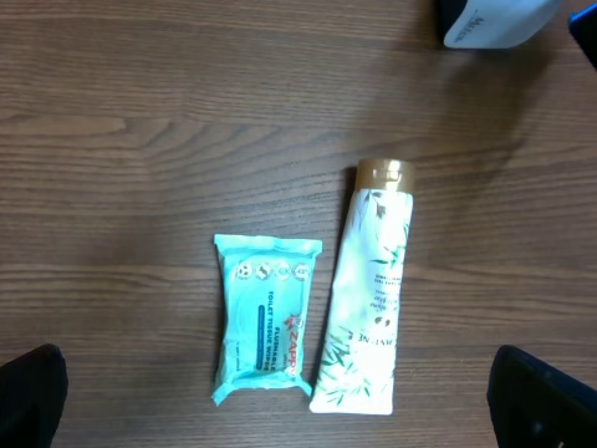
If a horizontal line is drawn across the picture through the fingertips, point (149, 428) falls below it.
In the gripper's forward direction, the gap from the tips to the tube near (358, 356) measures 0.168 metres.
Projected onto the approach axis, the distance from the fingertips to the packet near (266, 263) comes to 0.203 metres.
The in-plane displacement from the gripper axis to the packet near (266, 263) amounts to 0.003 metres to the left and 0.095 metres down.
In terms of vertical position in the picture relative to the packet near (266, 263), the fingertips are further down.
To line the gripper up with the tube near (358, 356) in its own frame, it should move 0.069 metres to the right and 0.159 metres down.
